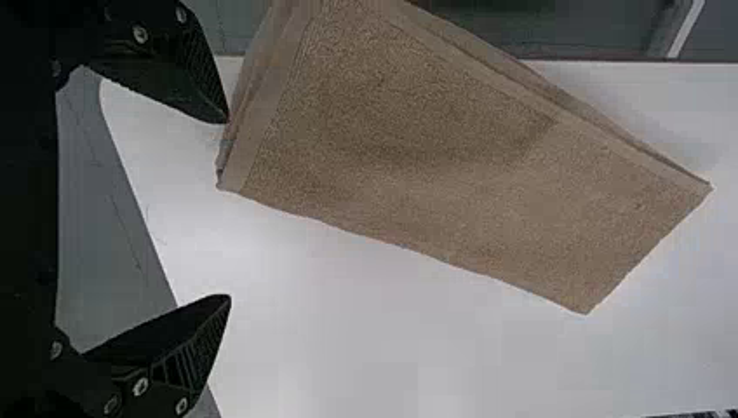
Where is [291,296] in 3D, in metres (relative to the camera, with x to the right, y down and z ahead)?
(-0.085, 0.092, 0.387)

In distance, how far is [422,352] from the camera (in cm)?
47.0

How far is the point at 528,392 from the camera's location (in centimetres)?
56.1

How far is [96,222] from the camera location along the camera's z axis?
1217 millimetres

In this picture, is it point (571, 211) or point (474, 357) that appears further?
point (474, 357)

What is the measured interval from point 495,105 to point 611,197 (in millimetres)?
148

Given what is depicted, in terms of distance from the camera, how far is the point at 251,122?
0.243 meters

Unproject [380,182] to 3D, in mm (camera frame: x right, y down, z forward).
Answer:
(4, -20, 291)

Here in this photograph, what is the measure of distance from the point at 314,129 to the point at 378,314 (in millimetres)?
239

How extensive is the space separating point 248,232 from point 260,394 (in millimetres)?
265

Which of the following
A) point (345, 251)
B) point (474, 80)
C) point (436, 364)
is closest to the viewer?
point (474, 80)

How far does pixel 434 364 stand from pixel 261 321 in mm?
230

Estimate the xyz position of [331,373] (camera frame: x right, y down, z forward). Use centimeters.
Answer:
(-5.4, 20.9, 47.3)

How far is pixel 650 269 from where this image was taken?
43.0cm

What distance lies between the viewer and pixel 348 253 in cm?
36.3

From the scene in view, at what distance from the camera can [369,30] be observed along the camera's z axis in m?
0.231

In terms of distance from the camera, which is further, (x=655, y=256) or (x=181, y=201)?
(x=655, y=256)

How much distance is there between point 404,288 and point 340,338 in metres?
0.103

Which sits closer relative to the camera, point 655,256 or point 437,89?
point 437,89

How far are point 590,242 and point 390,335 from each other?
236 mm

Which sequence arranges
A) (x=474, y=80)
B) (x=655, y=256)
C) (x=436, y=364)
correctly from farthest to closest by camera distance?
(x=436, y=364) > (x=655, y=256) > (x=474, y=80)

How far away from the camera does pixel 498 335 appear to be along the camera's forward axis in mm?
468

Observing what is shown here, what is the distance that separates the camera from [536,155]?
28.8cm
